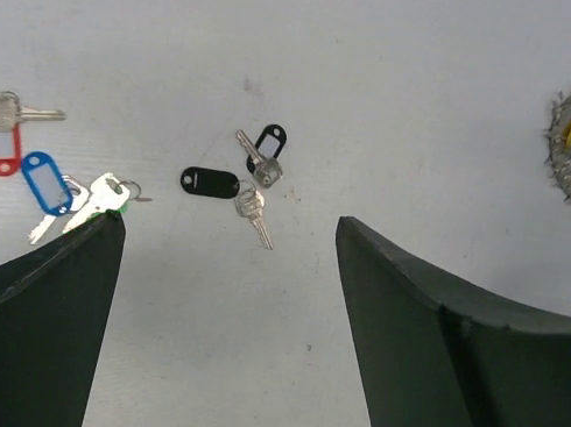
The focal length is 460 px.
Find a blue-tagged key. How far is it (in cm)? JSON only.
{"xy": [41, 172], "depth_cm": 31.8}
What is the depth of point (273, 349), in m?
0.371
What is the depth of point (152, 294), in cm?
34.1
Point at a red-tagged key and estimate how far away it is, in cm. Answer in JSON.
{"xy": [2, 143], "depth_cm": 31.3}
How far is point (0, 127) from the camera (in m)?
0.312
